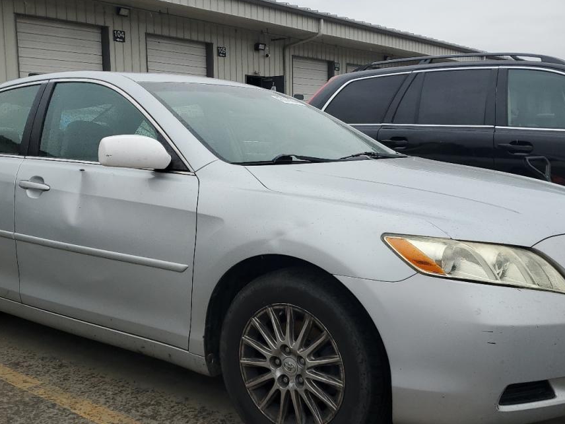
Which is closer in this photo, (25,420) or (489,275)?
(489,275)

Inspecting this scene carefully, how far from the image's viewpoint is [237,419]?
3048 millimetres

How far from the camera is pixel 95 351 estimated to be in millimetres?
3990

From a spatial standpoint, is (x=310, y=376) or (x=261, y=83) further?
(x=261, y=83)

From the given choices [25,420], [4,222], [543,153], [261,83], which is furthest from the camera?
[261,83]

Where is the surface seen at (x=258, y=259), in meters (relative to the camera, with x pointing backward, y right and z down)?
(-2.74, -0.09, 0.19)

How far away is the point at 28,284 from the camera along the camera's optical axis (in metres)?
3.63

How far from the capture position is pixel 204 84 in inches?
147

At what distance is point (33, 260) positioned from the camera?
140 inches

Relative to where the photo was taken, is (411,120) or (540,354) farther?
(411,120)

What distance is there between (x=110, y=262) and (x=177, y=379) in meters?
0.77

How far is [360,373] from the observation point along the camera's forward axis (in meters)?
2.40

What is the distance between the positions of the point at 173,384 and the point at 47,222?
1.01 meters

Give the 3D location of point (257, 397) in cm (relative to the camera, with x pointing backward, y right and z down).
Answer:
(-271, -10, 72)

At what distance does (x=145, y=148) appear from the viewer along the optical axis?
3.00 meters

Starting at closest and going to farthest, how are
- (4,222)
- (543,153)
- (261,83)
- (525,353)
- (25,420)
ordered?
1. (525,353)
2. (25,420)
3. (4,222)
4. (543,153)
5. (261,83)

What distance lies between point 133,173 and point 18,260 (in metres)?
0.93

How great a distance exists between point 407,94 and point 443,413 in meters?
4.31

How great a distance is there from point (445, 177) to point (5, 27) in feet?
35.1

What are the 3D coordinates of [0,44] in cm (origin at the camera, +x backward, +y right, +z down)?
(-1187, -470, -278)

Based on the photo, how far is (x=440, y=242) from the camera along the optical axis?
2364 millimetres

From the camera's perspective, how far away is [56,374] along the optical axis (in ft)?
11.8

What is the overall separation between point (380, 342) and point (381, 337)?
57mm
